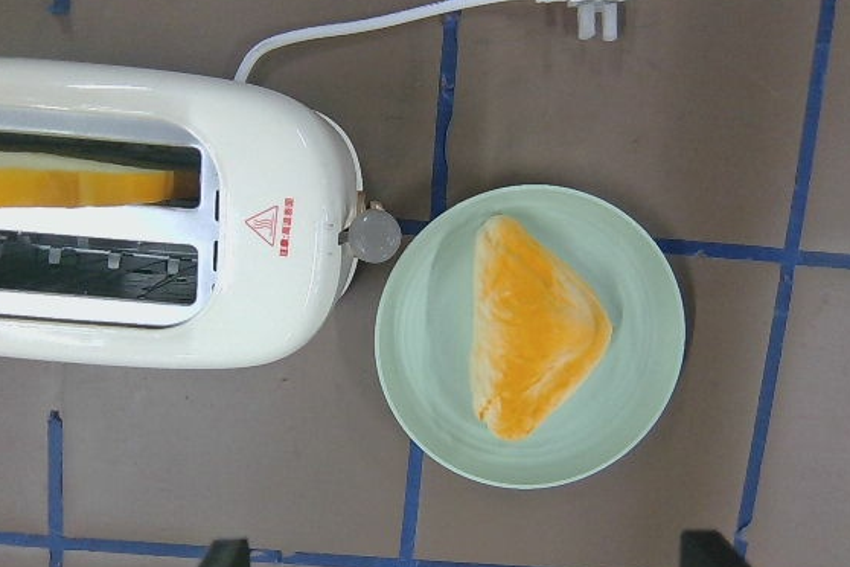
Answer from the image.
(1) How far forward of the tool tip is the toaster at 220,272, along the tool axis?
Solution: About 15.4 cm
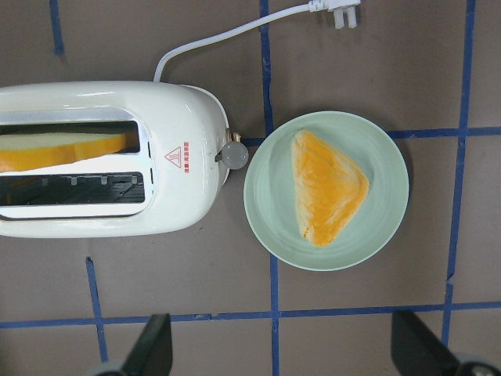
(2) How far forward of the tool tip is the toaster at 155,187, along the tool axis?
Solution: About 14.7 cm
